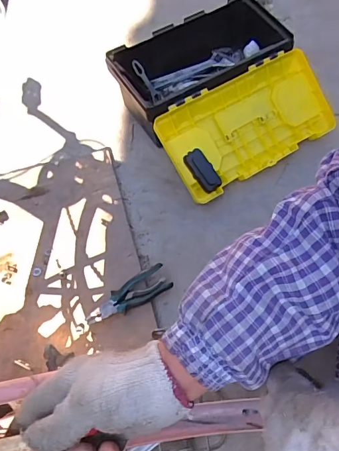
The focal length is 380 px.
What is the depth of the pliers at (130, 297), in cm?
83.0
